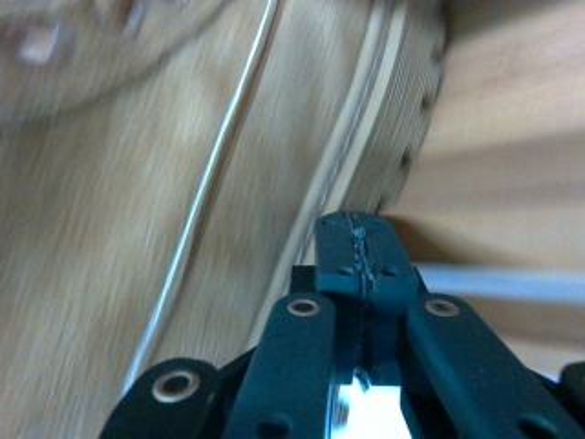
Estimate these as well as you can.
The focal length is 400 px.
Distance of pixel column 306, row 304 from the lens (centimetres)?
It's about 8 centimetres away.
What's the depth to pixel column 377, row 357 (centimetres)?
9 centimetres or so.
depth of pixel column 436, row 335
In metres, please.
Looks like 0.07 metres.
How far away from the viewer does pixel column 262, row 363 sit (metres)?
Depth: 0.06 metres.
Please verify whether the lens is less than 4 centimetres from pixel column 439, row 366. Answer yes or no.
No.
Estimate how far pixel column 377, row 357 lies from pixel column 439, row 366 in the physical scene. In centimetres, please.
Around 3 centimetres, point to point.
